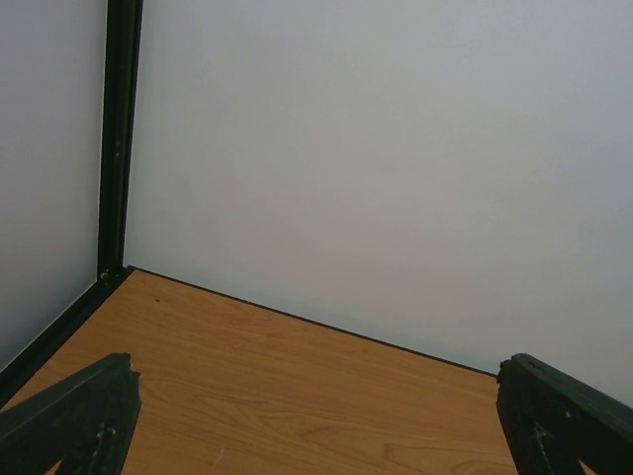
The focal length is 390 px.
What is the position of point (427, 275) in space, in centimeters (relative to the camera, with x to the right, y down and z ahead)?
(18.3, 5.9, 61.8)

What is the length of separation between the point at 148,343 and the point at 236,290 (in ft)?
0.596

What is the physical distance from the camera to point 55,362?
0.444m

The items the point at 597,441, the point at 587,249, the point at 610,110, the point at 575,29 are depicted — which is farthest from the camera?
the point at 587,249

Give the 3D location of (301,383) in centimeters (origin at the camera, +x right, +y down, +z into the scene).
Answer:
(-1.7, 19.8, 52.9)

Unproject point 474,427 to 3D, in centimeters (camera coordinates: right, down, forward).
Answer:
(23.3, 27.3, 55.5)

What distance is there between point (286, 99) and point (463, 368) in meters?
0.525

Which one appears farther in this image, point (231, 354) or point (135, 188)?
point (135, 188)

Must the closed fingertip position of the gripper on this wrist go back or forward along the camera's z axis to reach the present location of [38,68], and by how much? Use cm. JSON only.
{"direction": "forward", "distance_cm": 29.1}

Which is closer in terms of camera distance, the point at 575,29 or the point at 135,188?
the point at 575,29

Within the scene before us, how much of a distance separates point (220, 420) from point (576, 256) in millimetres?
557

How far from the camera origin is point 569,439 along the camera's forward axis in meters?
0.069

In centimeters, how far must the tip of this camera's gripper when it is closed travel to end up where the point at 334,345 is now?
54.0

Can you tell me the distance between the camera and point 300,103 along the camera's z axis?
0.518 metres

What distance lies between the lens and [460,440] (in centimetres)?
52.6

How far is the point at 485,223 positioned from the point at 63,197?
58.0 centimetres

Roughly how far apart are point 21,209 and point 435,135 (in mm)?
508

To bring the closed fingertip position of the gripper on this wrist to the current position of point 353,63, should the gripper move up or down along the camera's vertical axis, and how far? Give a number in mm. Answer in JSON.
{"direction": "up", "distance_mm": 258}

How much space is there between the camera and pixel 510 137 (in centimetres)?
51.5

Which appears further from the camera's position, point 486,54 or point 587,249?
point 587,249

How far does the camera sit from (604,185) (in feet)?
1.748

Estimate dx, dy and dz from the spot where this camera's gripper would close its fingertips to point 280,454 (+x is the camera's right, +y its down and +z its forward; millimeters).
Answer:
(-38, 208, 336)

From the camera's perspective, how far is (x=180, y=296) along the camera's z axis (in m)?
0.605

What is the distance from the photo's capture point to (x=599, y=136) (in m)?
0.505

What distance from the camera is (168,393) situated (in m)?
0.455

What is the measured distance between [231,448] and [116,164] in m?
0.413

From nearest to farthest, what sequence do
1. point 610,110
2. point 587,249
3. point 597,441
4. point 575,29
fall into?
point 597,441 < point 575,29 < point 610,110 < point 587,249
